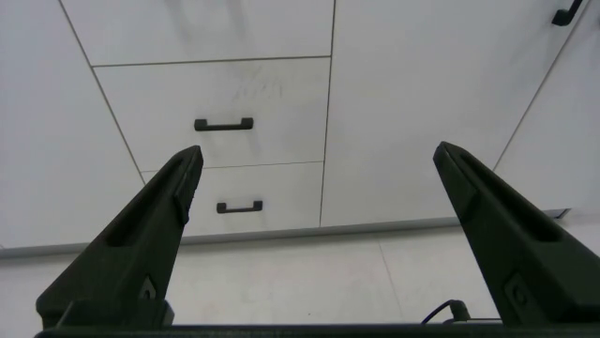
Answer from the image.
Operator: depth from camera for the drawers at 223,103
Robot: Maybe 52.8 cm.
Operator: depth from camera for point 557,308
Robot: Maybe 7.0 cm.
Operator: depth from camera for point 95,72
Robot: Maybe 47.8 cm.
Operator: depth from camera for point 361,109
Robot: Maybe 56.2 cm.
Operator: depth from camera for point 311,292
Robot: Maybe 75.6 cm.
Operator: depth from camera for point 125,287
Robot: Maybe 7.1 cm.
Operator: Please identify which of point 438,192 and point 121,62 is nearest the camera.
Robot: Point 121,62 is closer.
